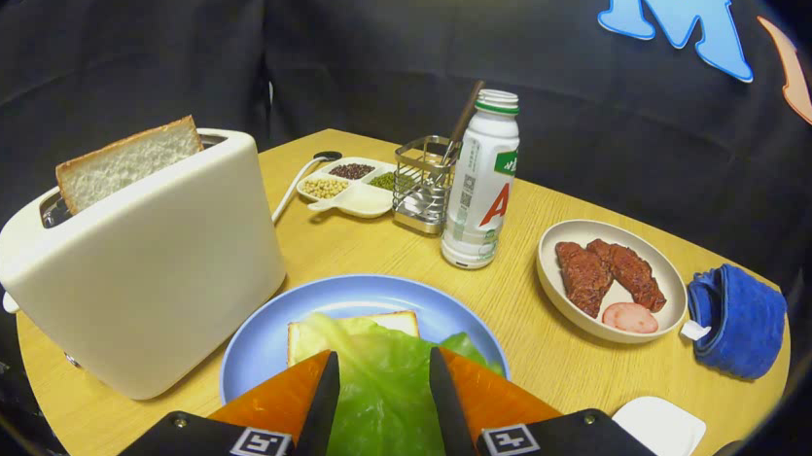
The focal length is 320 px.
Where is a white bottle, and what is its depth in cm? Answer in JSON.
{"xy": [480, 184], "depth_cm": 28.2}
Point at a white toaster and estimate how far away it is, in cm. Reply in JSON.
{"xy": [164, 286], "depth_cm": 17.1}
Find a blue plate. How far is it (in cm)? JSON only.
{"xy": [266, 348], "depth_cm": 22.9}
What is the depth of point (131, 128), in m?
0.59
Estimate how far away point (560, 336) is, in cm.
25.8
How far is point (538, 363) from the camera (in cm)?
23.4
